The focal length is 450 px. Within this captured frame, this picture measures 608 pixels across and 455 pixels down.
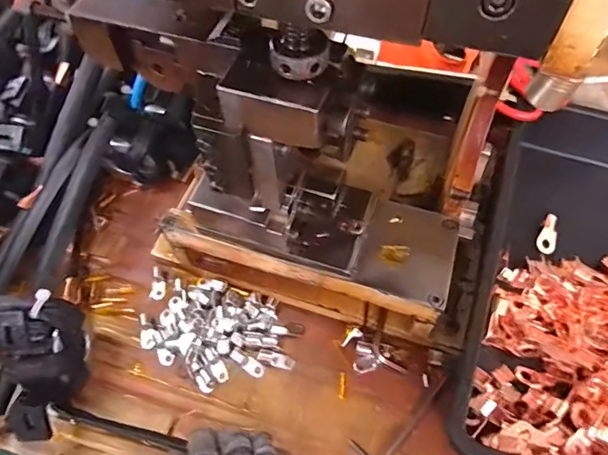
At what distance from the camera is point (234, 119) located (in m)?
0.24

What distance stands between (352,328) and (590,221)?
369mm

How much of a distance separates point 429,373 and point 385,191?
0.19m

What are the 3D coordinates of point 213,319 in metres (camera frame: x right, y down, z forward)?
(-0.082, 0.084, 0.409)

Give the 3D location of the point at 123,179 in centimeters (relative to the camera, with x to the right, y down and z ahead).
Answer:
(-19.9, -5.3, 49.6)

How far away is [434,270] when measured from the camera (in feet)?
1.15

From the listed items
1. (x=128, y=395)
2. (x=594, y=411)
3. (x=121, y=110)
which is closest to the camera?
(x=594, y=411)

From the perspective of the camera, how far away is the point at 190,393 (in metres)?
0.38

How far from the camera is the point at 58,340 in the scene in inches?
13.85

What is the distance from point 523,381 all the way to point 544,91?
23.2 cm

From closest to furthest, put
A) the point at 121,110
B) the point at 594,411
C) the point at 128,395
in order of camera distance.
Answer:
the point at 594,411, the point at 128,395, the point at 121,110

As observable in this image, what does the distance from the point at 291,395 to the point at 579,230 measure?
432 millimetres

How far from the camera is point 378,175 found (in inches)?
19.29

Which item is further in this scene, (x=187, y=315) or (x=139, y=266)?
(x=139, y=266)

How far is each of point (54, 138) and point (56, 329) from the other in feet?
0.65

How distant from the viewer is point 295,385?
387 mm

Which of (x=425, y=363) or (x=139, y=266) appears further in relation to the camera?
(x=139, y=266)

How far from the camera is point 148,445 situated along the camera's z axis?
1.173ft

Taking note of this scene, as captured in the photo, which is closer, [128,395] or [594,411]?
[594,411]

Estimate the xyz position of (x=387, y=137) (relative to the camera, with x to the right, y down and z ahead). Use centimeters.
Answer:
(9.7, -10.4, 51.9)

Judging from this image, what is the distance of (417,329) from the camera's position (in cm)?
37.3

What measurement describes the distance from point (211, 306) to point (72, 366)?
0.12 metres

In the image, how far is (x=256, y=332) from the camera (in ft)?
1.33
